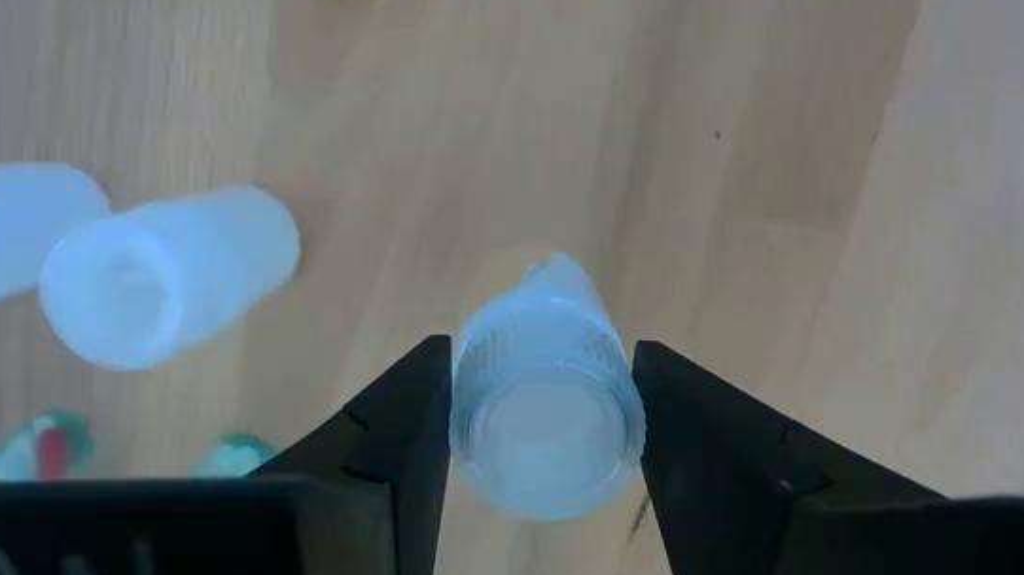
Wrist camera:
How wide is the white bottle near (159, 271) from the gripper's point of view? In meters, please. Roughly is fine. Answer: 0.03 m
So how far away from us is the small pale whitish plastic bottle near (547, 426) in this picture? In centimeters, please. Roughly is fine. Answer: 9 cm
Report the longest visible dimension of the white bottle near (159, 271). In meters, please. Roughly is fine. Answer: 0.06 m
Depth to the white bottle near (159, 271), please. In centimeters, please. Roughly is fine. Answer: 12 cm
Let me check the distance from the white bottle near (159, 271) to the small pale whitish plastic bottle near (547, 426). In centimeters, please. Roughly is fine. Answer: 8 cm
